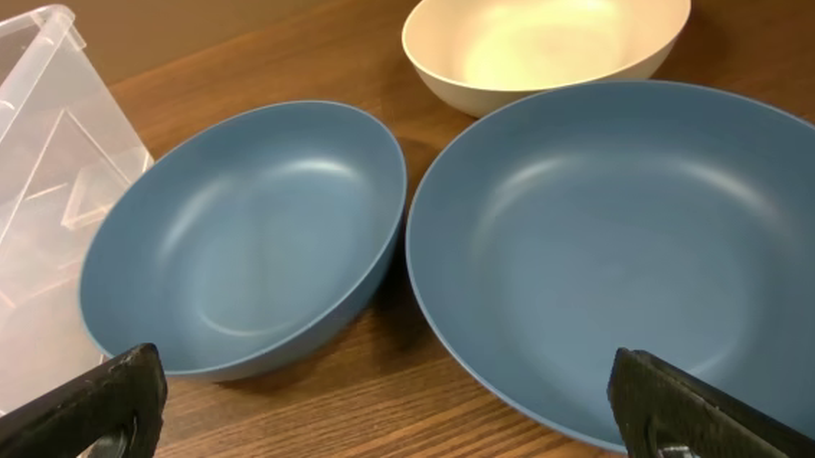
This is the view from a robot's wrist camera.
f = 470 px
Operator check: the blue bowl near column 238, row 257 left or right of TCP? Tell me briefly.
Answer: Going by the photo, left.
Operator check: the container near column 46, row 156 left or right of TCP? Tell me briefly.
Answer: Going by the photo, left.
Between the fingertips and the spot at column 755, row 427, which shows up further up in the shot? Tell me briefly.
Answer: The fingertips are further up in the shot.
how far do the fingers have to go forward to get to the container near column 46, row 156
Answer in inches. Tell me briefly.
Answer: It's 7.5 inches.
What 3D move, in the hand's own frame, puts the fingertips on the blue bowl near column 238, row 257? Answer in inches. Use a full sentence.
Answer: The gripper should go 4.3 inches left, 3.7 inches down and 7.6 inches forward.
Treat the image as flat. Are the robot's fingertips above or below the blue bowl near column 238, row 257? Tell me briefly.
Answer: The robot's fingertips appear below the blue bowl near column 238, row 257 in the image.
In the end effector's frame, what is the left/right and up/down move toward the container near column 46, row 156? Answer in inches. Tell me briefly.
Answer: It's 8.4 inches left and 0.9 inches down.
